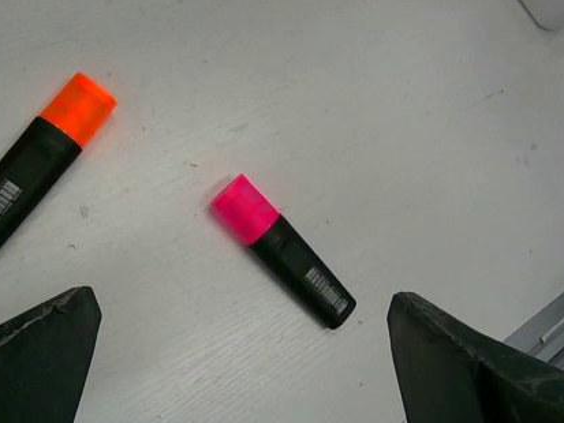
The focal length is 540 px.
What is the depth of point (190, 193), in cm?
30.3
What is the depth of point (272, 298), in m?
0.31
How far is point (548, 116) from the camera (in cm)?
41.4
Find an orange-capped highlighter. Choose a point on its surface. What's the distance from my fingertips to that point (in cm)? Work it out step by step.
Where the fingertips would meet: pixel (240, 303), depth ≈ 14.9 cm
Orange-capped highlighter: pixel (30, 184), depth ≈ 26.0 cm
Ahead = object depth - fingertip depth = 26.0 - 14.9 = 11.1 cm
Right of the fingertips ≈ -10.6 cm
Down from the fingertips ≈ -4.5 cm
Total distance = sqrt(ahead^2 + right^2 + down^2) = sqrt(11.1^2 + (-10.6)^2 + (-4.5)^2) = 16.0 cm
